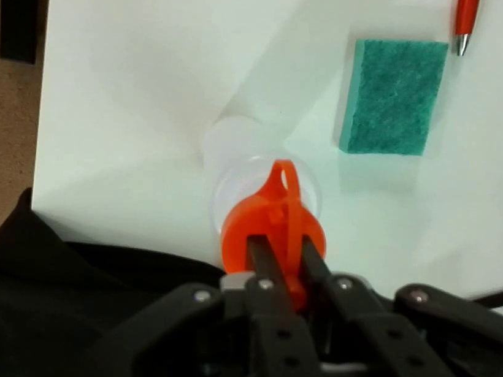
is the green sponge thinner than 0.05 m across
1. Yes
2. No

2

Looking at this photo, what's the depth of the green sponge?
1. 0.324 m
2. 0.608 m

1

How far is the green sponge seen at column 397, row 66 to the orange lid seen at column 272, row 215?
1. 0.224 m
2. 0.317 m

1

